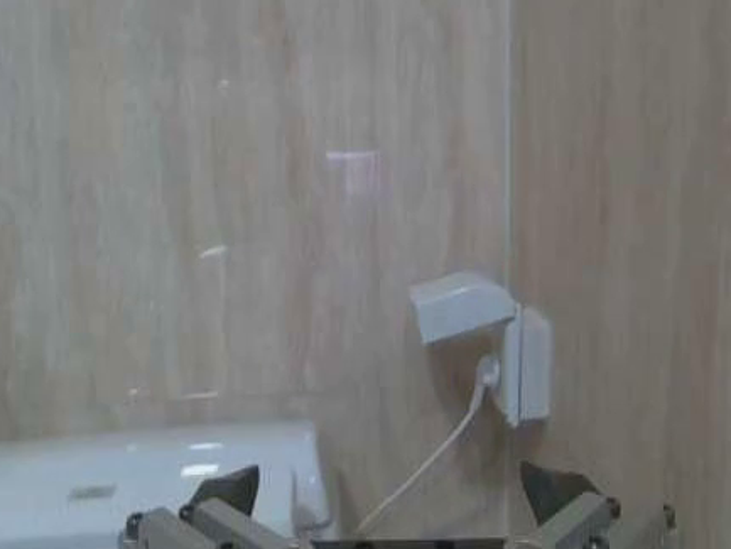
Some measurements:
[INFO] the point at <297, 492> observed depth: 0.514m.
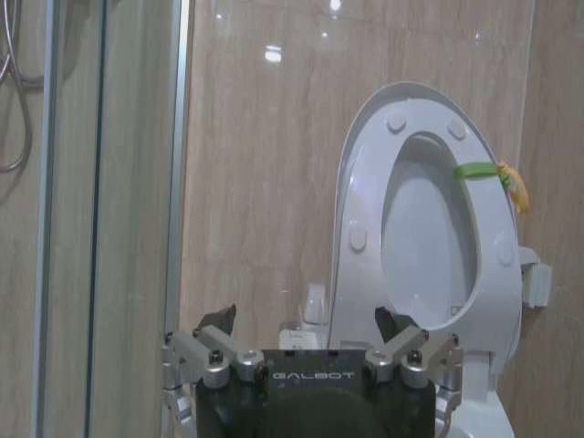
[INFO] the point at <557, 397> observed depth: 0.801m.
